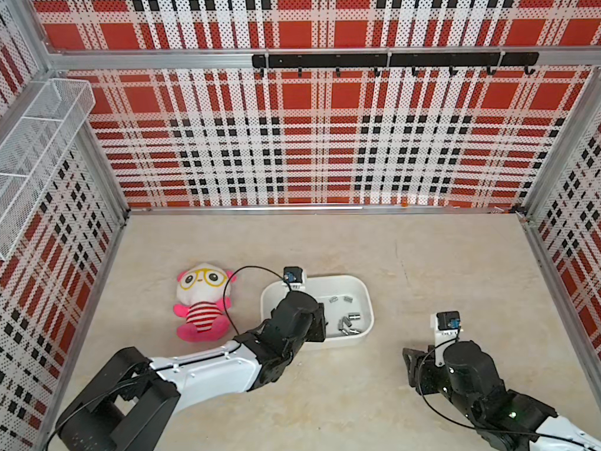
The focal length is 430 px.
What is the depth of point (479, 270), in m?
1.103
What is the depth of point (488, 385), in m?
0.622
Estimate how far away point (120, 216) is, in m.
1.247
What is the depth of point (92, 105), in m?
0.922
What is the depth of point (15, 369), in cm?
83.3
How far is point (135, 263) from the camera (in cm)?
113.0
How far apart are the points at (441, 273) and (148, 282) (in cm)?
73.6
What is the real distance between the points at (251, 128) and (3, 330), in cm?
68.4
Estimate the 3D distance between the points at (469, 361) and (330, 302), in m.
0.453
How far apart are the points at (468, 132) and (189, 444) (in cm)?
96.7
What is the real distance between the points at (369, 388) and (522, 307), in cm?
44.2
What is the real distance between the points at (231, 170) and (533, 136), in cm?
79.6
